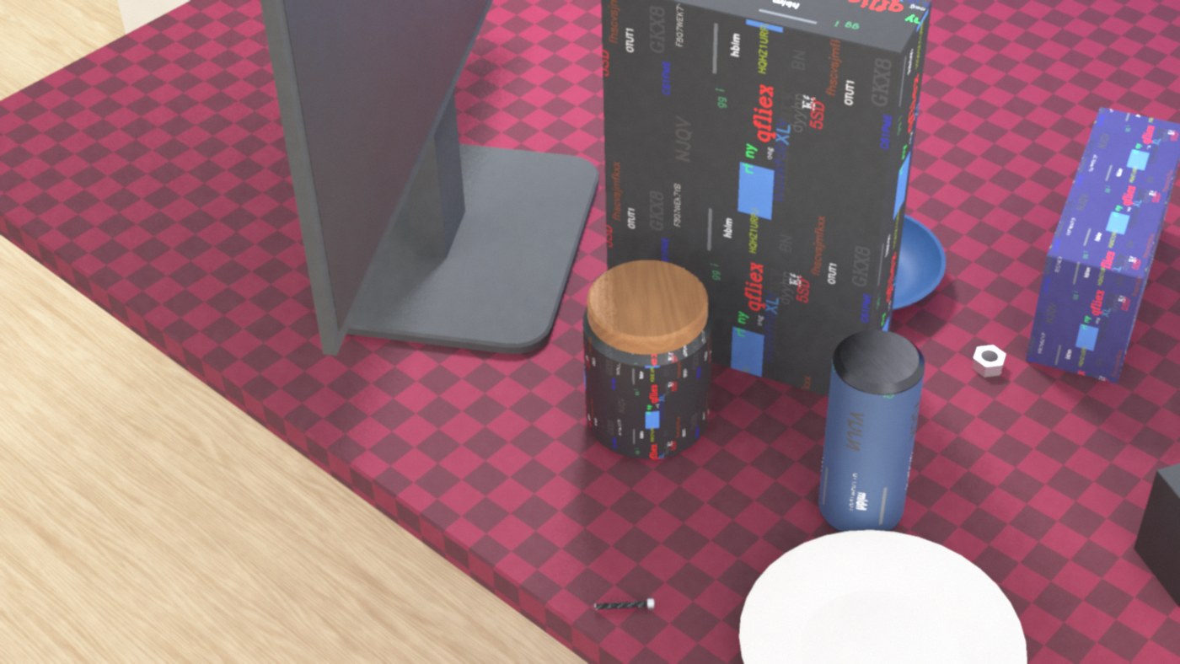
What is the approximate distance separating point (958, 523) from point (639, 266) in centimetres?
25.7

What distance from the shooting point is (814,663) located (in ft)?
3.299

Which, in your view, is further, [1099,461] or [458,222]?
[458,222]

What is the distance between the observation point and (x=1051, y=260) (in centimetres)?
112.5

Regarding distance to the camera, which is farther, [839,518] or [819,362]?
[819,362]

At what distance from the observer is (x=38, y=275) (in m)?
2.541

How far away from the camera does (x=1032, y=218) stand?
130.0cm

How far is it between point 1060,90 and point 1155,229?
1.007 ft

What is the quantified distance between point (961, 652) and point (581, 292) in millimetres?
392

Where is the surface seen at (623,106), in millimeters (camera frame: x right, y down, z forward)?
(21, -140, 1081)

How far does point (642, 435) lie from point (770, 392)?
4.45 inches

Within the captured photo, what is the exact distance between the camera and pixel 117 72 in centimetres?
146.9

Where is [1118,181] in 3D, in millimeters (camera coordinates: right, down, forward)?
(358, -102, 1178)

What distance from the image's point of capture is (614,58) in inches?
41.71

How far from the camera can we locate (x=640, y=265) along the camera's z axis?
110.4cm

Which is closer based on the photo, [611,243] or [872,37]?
[872,37]

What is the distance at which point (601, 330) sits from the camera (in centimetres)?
106.8
